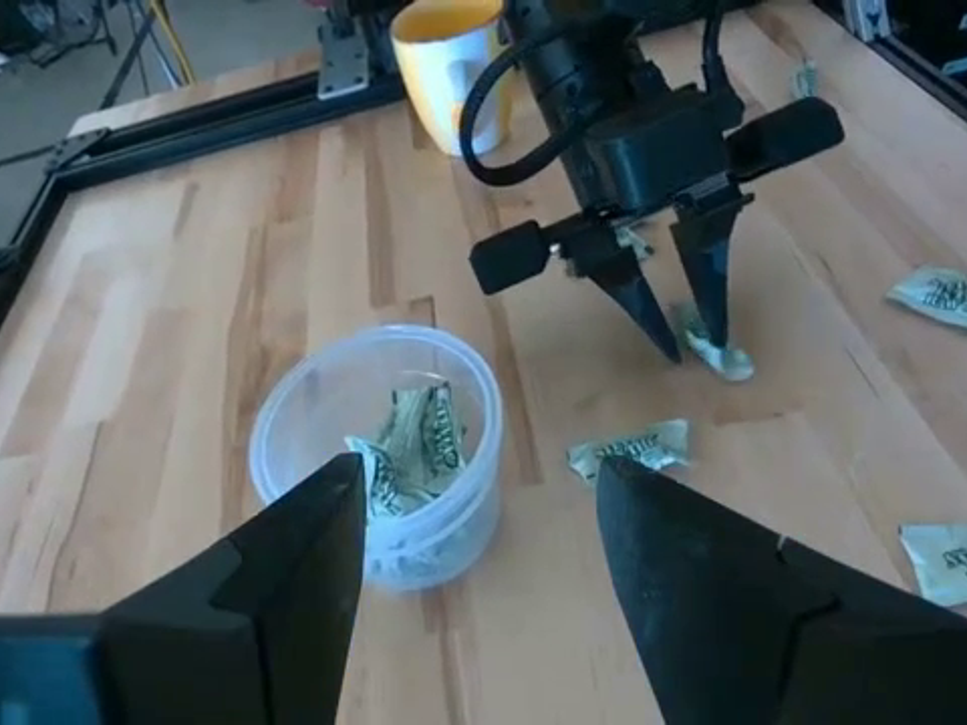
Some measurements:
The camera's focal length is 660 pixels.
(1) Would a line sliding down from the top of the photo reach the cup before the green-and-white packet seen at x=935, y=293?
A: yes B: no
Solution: A
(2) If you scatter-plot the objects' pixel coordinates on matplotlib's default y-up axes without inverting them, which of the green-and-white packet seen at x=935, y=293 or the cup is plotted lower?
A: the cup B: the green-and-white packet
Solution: A
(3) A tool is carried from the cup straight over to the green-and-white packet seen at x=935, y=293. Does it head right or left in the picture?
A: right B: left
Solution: A
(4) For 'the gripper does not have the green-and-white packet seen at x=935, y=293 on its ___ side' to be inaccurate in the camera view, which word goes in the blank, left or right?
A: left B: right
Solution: B
